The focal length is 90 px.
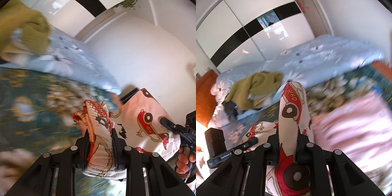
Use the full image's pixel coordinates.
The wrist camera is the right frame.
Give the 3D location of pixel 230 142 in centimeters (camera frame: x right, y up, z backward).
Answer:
(-46.3, -32.3, -50.8)

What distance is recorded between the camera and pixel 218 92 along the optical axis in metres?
1.00

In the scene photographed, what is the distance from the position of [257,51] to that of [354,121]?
1.82m

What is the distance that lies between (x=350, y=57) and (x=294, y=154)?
24.78 inches

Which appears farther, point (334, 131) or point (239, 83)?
point (239, 83)

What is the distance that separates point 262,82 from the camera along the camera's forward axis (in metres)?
0.51

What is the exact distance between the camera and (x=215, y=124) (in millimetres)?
686

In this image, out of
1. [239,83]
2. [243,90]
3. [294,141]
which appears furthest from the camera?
[239,83]

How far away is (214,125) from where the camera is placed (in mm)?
690

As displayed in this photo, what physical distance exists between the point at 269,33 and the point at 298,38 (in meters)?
0.53

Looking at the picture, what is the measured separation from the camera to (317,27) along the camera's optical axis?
2377 mm

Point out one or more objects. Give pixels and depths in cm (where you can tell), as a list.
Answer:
- light-blue floral duvet (317, 57): 64.7 cm
- olive-green knit sweater (257, 89): 49.5 cm
- orange wooden headboard (196, 98)
- pink cloth (362, 128): 20.5 cm

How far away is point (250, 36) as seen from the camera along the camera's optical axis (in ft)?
4.20

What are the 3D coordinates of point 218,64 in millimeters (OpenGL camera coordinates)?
(-1638, 790, -1451)

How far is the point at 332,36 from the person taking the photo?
0.96m

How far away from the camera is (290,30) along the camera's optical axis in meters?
1.34

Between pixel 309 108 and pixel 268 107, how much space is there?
276 mm

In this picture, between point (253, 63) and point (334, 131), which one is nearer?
point (334, 131)
